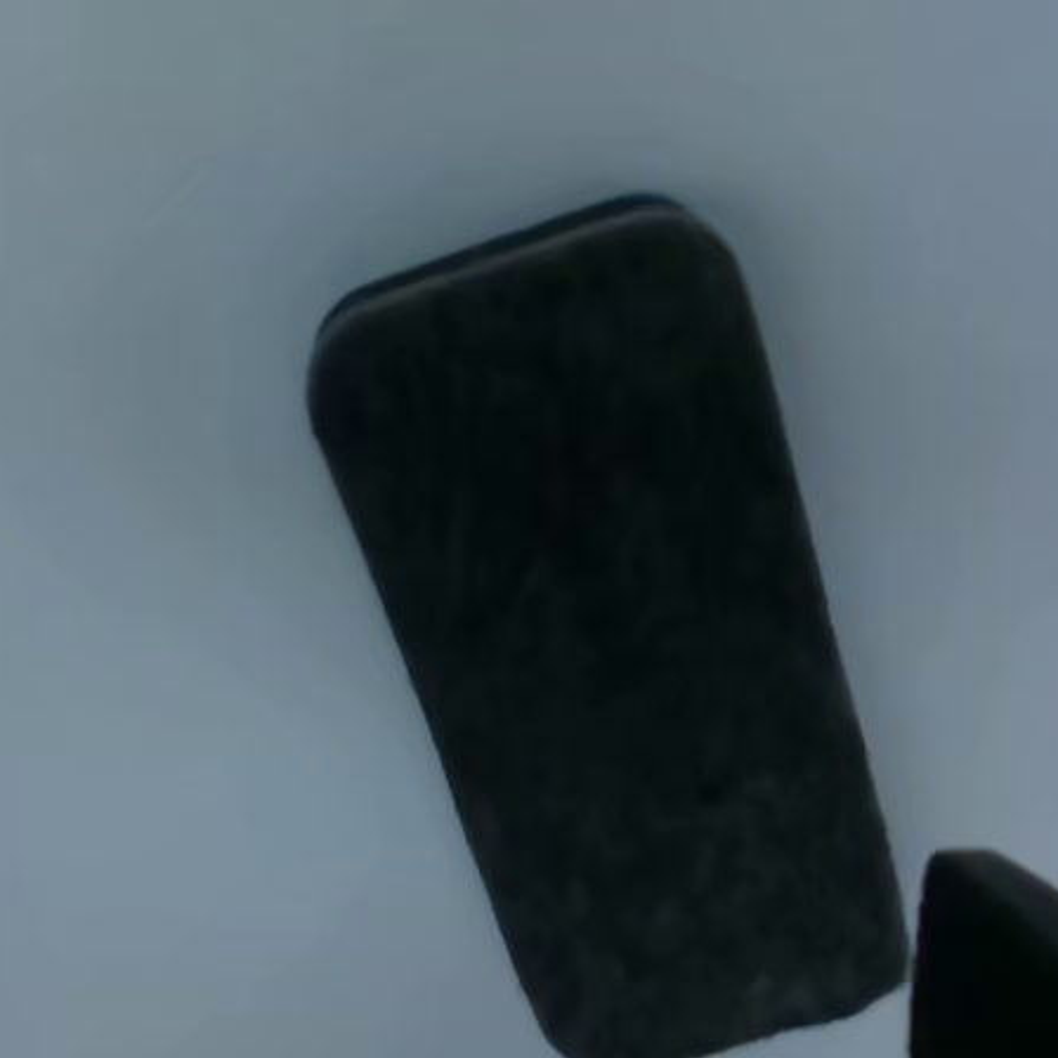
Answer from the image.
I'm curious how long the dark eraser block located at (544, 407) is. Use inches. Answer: 4.5 inches
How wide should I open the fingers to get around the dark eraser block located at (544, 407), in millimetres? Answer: 52 millimetres
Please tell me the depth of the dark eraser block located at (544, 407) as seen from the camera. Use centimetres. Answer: 17.1 centimetres
